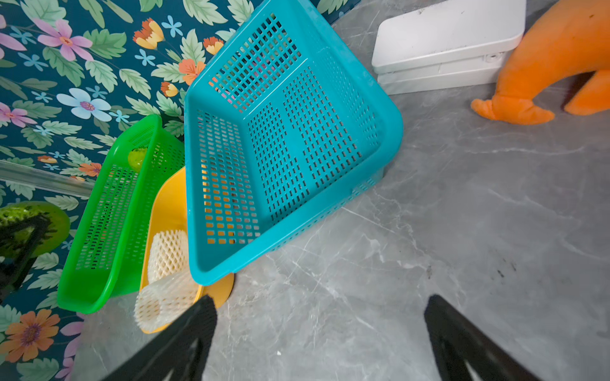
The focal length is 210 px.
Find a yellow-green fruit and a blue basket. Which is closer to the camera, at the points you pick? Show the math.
Yellow-green fruit: pixel (136, 156), depth ~ 50.4 cm
Blue basket: pixel (293, 122), depth ~ 37.5 cm
Depths: 37.5 < 50.4
Closer to the camera: blue basket
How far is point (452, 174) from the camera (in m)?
0.231
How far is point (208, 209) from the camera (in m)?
0.286
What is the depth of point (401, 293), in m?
0.222
